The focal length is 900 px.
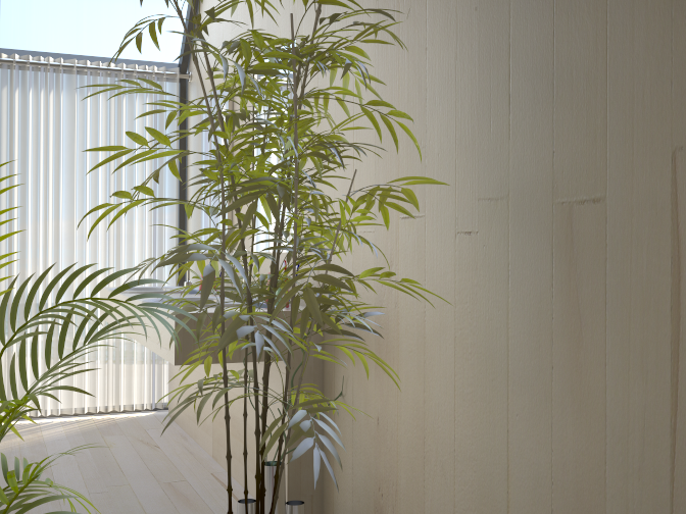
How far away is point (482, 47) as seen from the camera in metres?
2.19

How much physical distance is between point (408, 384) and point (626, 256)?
3.42ft

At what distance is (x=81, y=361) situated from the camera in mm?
5376

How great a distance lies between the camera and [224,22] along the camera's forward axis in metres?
4.77

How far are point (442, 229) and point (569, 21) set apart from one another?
71cm

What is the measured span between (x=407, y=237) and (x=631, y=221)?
100 cm

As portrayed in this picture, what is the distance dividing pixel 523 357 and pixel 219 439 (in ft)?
8.13

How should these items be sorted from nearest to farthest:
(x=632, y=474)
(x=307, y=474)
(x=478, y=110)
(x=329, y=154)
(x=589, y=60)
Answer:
(x=632, y=474) → (x=589, y=60) → (x=329, y=154) → (x=478, y=110) → (x=307, y=474)

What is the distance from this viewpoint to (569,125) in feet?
6.05

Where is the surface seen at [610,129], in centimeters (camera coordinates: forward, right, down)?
(171, 52, -25)

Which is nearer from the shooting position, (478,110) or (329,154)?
(329,154)

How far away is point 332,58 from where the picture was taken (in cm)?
215

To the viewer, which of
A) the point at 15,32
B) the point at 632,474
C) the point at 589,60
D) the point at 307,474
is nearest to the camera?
the point at 632,474

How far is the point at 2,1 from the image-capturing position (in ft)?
48.9

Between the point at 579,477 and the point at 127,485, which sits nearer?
the point at 579,477

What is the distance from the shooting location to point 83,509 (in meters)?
3.51

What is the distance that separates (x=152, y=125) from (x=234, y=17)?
1.19 m

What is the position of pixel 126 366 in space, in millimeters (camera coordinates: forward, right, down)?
(5500, -1294, 656)

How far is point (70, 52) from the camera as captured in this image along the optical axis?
15165 mm

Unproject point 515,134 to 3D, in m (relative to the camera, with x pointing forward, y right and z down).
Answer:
(2.05, 0.39, -0.28)

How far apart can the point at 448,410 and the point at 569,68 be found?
959mm

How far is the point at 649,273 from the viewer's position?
1.61 metres

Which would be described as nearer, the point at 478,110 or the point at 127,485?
the point at 478,110
